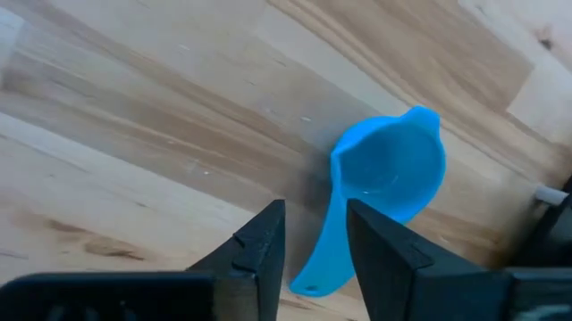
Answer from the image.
Question: how far away is pixel (305, 255) from the camera in this shot
Give it in cm.
Answer: 19.2

Question: does pixel (288, 161) exceed 8.4 cm in distance from the camera
(Y/N)
Answer: Y

Question: Which is more close to camera, pixel (299, 199) or pixel (233, 74)?
Answer: pixel (233, 74)

Question: So how far away from us is pixel (188, 40) in this picture (cm)?
Answer: 14.5

Question: How far does pixel (144, 254) lie from the point of view of this shot (cm)?
Answer: 16.8

Question: What is the true 3D distance from pixel (299, 199) to pixel (188, 40) (cm)?
Answer: 10.8

Question: I want to know how far pixel (231, 128) is from the camera. Give it in cm.
Answer: 16.1

